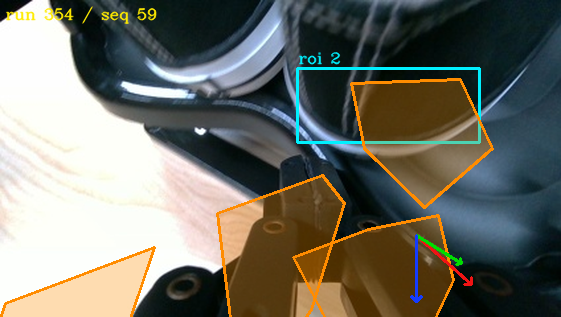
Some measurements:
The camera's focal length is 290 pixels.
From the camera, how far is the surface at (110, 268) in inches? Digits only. 8.2
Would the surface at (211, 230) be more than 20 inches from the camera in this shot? No.
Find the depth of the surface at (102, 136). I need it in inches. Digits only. 10.2
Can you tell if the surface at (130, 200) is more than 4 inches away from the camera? Yes.
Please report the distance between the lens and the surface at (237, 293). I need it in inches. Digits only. 2.1
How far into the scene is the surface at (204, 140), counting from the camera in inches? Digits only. 9.5
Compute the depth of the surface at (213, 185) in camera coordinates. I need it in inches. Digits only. 9.1
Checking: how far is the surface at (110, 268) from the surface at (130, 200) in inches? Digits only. 2.1
